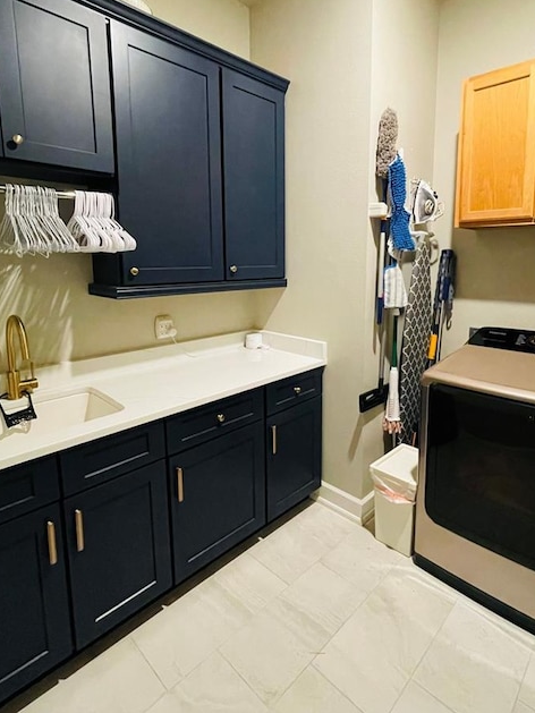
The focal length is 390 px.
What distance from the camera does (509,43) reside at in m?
1.80

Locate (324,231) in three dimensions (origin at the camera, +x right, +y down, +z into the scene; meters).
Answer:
(0.31, -0.68, 2.03)

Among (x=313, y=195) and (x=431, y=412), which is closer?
(x=431, y=412)

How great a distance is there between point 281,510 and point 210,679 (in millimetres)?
756

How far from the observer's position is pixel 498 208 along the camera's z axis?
1.76 metres

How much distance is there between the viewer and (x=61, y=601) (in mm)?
1459

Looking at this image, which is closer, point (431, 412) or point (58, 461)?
point (58, 461)

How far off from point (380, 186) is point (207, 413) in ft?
4.50

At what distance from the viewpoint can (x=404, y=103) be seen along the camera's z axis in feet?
6.20

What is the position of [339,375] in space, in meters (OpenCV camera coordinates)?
(0.40, 0.09, 2.13)

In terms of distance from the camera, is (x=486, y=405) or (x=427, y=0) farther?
(x=427, y=0)

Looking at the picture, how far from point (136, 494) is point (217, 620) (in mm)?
620

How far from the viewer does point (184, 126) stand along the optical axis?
1683 mm

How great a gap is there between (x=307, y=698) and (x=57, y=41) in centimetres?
237

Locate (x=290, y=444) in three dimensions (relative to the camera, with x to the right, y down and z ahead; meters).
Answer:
(0.13, 0.44, 2.10)

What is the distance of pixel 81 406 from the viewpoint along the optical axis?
185cm

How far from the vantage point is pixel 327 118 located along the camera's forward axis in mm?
1894

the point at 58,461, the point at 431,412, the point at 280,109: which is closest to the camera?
the point at 58,461

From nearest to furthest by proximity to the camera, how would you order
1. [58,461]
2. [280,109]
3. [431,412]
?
[58,461] → [431,412] → [280,109]

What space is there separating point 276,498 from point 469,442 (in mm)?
1002

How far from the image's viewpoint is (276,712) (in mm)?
1396

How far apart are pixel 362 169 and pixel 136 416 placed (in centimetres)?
149

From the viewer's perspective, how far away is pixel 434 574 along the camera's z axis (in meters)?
1.85
